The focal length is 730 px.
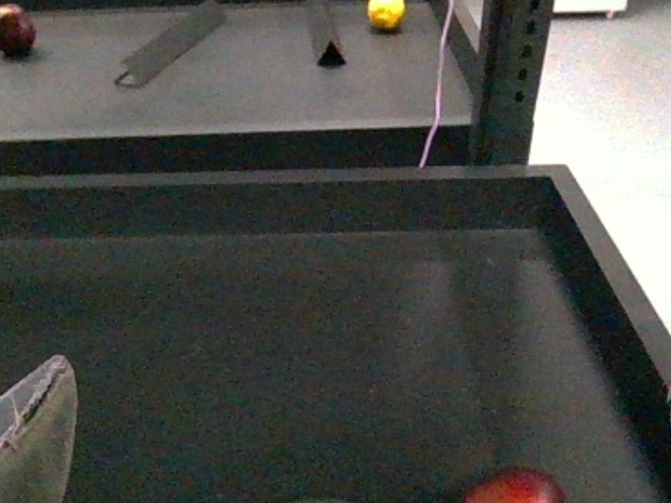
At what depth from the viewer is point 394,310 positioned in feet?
2.414

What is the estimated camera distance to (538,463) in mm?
570

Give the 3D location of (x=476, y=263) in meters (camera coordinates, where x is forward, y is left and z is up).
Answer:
(0.803, -0.154, -0.012)

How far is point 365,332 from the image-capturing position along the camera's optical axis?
0.710 metres

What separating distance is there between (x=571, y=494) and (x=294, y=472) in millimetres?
206

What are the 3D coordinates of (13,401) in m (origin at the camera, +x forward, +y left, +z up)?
(0.085, 0.038, -0.018)

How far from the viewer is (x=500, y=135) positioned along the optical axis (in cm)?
83.2

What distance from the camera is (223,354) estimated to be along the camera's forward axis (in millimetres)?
681

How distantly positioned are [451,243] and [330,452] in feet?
1.093

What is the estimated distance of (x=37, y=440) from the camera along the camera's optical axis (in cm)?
8.4

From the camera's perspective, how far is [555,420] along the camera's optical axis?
61.5 cm

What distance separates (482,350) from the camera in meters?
0.688

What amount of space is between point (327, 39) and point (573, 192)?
0.601 meters

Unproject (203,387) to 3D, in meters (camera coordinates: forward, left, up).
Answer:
(0.646, 0.118, -0.120)

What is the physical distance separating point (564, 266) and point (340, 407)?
0.986 feet

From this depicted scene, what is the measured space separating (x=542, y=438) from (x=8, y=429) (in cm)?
56.9

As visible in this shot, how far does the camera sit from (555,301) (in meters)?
0.747

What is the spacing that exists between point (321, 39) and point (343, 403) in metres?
0.804
